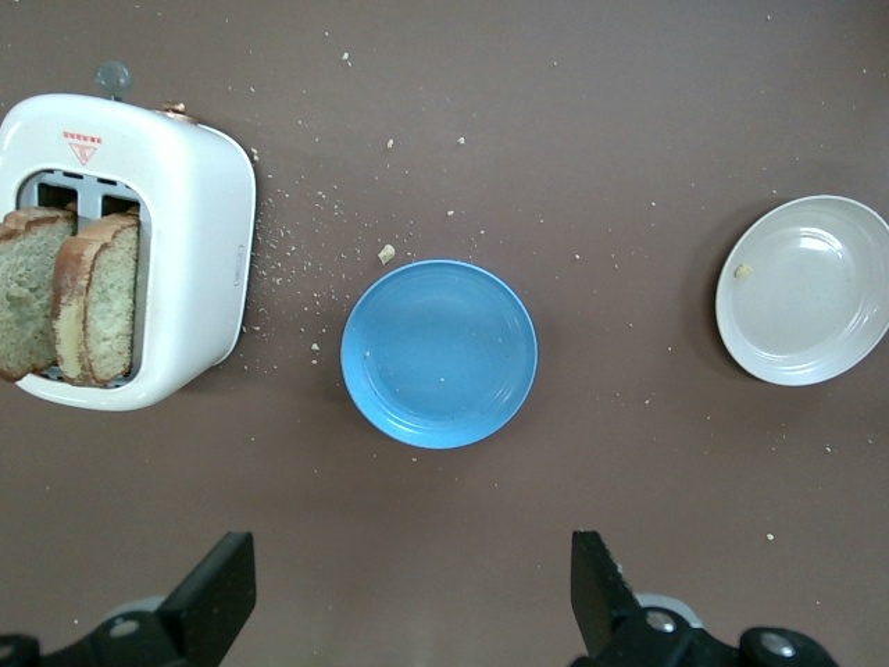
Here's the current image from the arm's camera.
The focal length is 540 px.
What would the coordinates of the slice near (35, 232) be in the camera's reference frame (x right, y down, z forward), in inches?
(-10.4, -2.7, 13.4)

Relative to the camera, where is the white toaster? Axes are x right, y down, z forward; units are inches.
(-9.0, -4.9, 14.1)

